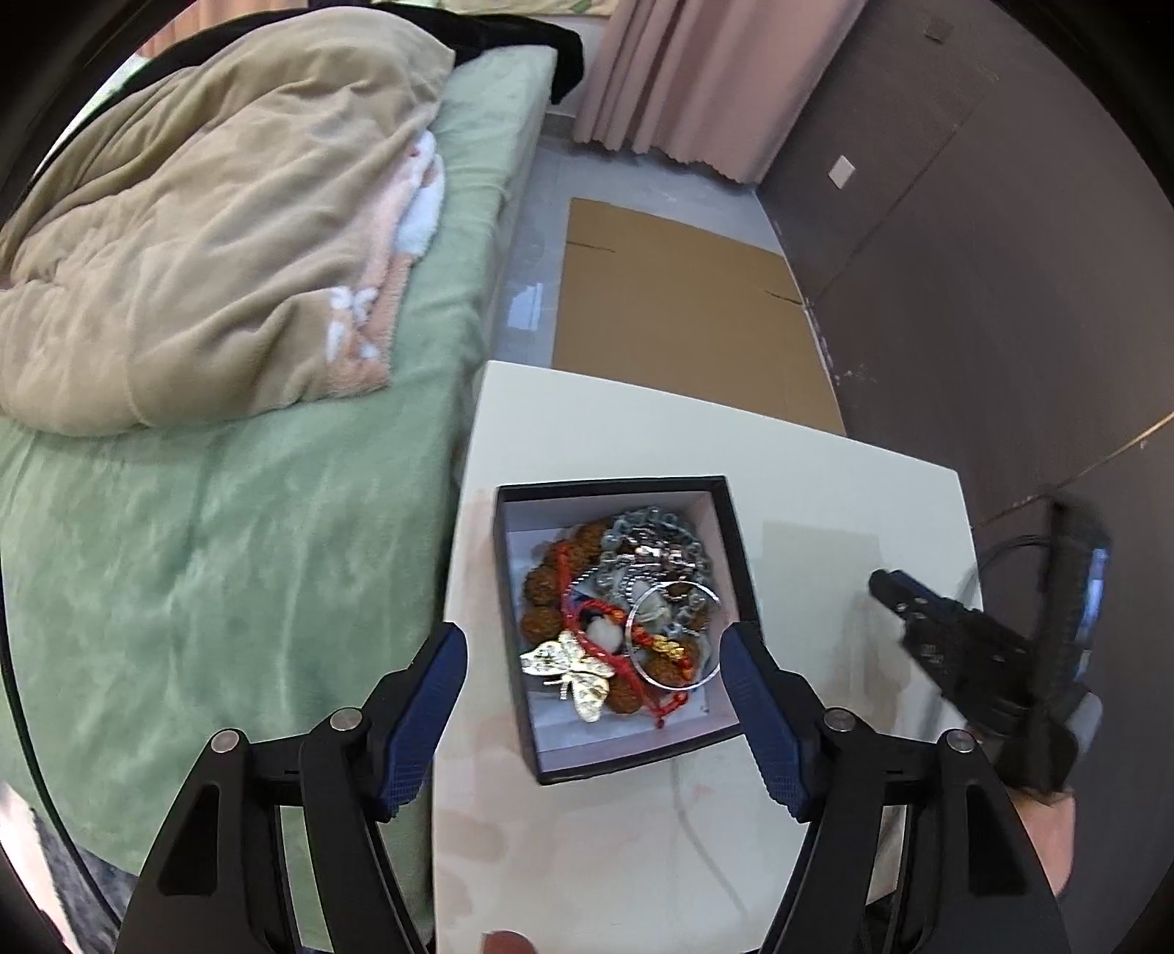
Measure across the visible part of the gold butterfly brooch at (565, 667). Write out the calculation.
Real span ≈ 3.6 cm
Edges: (539, 645), (605, 699)
Apparent span = √((605 − 539)² + (699 − 645)²) = 85 px
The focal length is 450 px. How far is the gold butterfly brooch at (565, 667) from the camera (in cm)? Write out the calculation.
Distance = focal length × real span ÷ apparent span = 450 × 3.6 ÷ 85 = 19.1 cm
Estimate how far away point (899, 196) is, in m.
0.67
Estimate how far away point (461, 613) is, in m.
0.21
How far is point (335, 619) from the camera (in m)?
0.19
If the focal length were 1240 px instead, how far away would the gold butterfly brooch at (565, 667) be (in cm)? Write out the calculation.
Distance = focal length × real span ÷ apparent span = 1240 × 3.6 ÷ 85 = 52.5 cm
